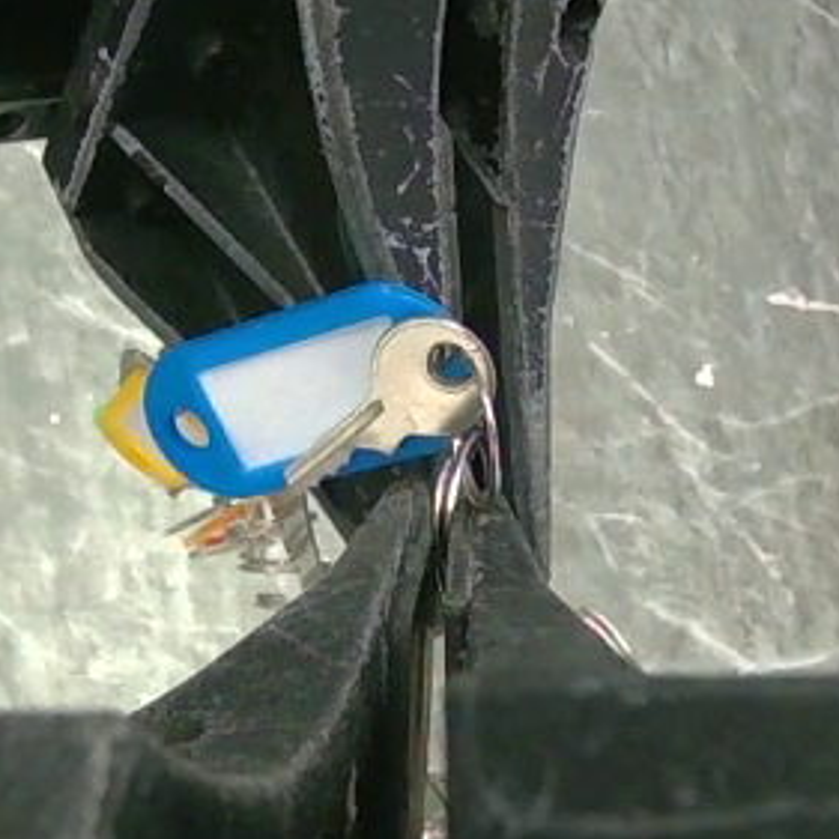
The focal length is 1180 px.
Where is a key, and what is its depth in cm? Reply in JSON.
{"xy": [431, 374], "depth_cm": 14.2}
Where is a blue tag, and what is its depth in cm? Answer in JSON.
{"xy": [240, 398], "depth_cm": 14.1}
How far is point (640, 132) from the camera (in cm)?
62.2
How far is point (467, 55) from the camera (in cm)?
14.2
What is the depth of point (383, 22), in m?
0.125
